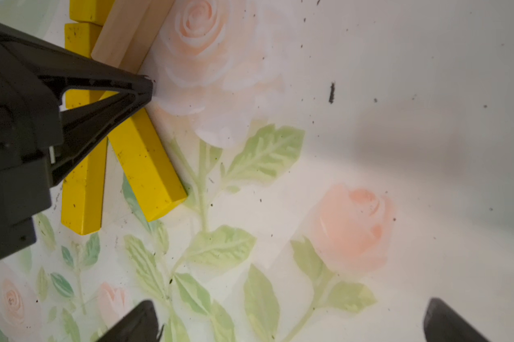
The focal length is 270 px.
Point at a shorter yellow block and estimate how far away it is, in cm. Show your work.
Pixel: (160, 193)
Edges: (124, 120), (168, 211)
Size in pixels = √((168 − 124)² + (211 − 120)²) = 101 px
Physical size ≈ 6.8 cm
Distance = focal length × physical size ÷ size in pixels = 270 × 6.8 ÷ 101 = 18.2 cm
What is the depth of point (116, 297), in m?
0.239
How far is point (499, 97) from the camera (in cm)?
12.1
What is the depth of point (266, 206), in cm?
17.2
